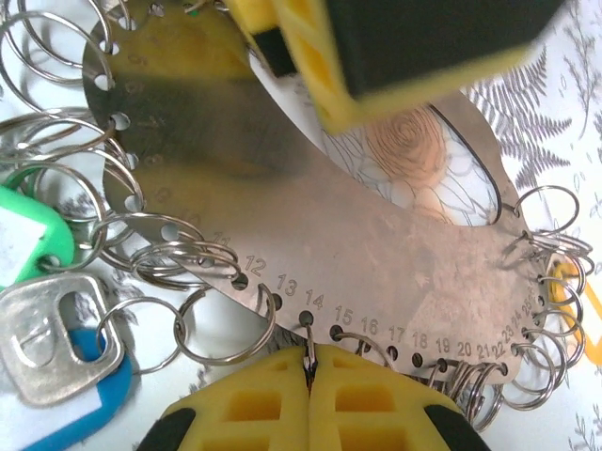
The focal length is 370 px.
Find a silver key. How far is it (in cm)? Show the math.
Location: (47, 371)
Endpoints: (34, 279), (77, 393)
Apparent size = sqrt((77 - 34)^2 + (393 - 279)^2) = 122 px
Actual size ≈ 2.5 cm
Depth = focal length * actual size / apparent size = 370 * 2.5 / 122 = 7.6 cm
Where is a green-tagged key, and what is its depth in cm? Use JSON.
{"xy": [34, 232], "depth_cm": 7.6}
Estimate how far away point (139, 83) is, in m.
0.10
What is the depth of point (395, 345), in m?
0.11
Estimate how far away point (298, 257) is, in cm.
10.1
